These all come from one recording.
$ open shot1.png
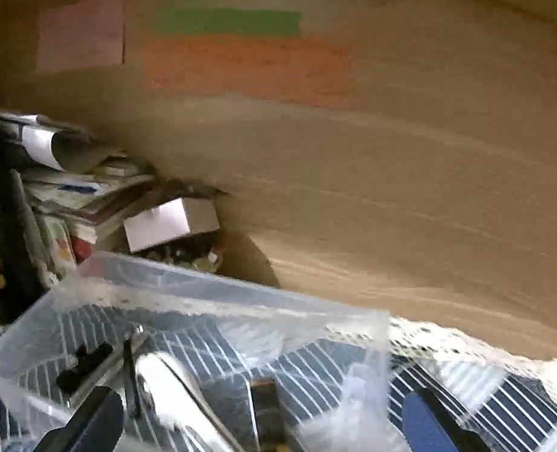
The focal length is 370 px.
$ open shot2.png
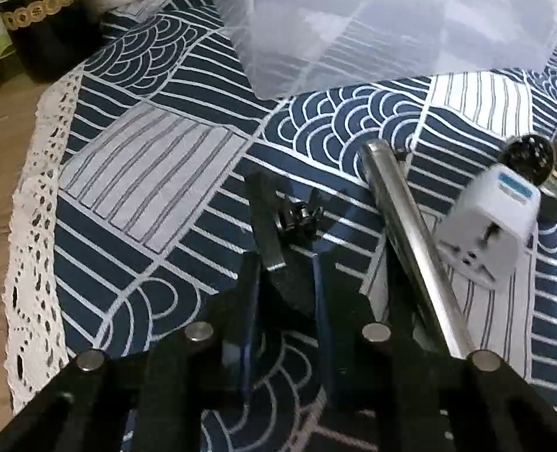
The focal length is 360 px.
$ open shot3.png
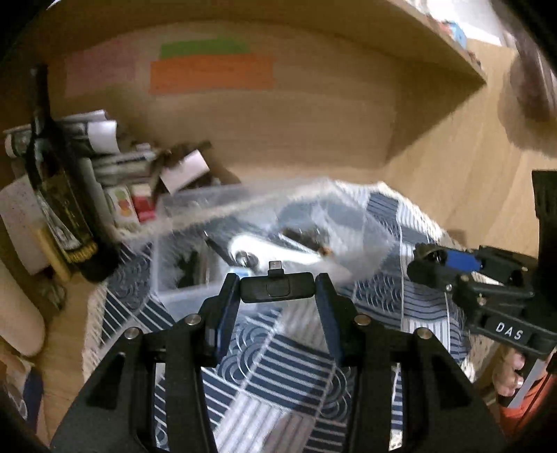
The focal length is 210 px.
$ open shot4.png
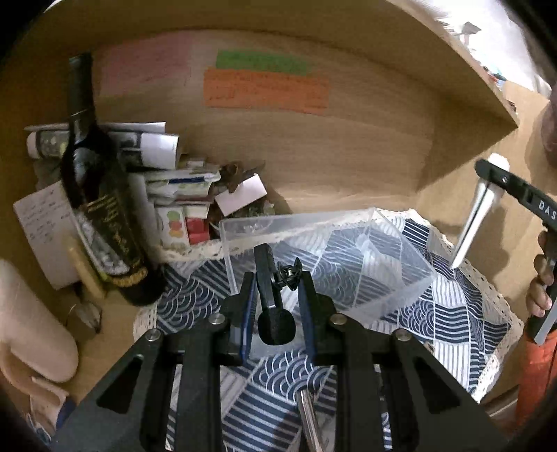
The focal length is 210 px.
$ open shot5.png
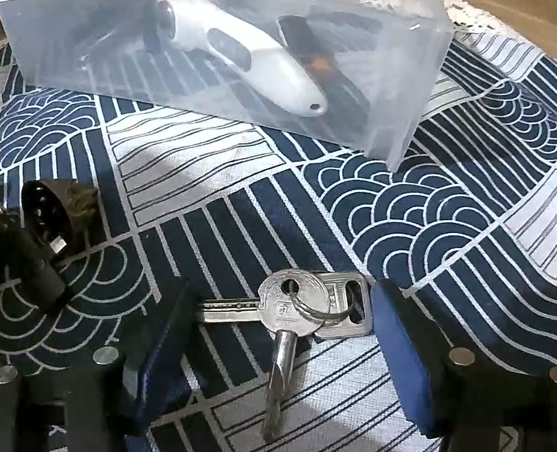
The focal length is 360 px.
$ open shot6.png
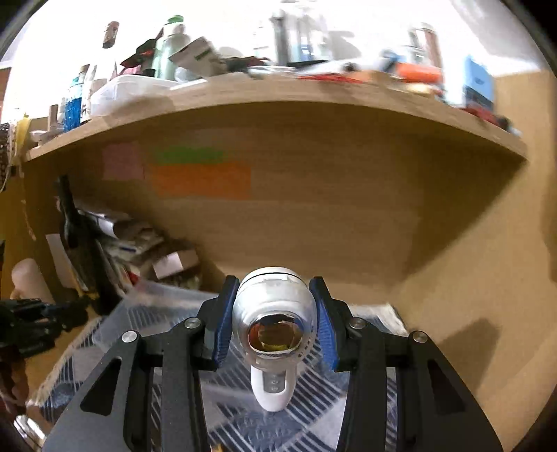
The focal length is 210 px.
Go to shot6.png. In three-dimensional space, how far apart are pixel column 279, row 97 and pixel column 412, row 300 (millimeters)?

I get 381 mm.

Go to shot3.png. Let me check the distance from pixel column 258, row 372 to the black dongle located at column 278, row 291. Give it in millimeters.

Approximately 112 mm.

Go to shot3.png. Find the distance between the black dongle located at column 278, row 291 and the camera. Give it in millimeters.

Roughly 117 mm.

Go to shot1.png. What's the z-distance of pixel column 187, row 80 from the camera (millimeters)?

Close to 345 mm.

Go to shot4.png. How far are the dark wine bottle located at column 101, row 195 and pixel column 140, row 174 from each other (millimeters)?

Best guess: 57 mm.

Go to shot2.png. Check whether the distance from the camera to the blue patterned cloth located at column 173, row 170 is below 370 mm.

Yes

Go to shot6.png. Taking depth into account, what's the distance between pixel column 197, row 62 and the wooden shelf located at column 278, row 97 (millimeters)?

roughly 61 mm

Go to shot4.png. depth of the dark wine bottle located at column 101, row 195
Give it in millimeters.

About 134 mm from the camera.

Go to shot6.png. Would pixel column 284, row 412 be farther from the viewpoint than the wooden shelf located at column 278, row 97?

Yes

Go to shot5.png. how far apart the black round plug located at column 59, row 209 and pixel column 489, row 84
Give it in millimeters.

Roughly 274 mm in a straight line.

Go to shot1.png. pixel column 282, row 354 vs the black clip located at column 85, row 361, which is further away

The more distant is pixel column 282, row 354.

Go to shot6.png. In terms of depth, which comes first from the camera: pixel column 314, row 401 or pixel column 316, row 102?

Pixel column 316, row 102, by the look of it.

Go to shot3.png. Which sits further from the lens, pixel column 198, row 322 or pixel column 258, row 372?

Pixel column 258, row 372.

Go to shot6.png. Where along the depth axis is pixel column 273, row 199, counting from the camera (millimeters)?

About 362 mm from the camera.

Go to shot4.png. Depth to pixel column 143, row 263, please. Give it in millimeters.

Maybe 203 mm.

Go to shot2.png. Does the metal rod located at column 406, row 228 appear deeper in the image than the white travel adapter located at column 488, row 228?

Yes

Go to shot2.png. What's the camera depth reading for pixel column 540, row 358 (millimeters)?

Its depth is about 108 mm.

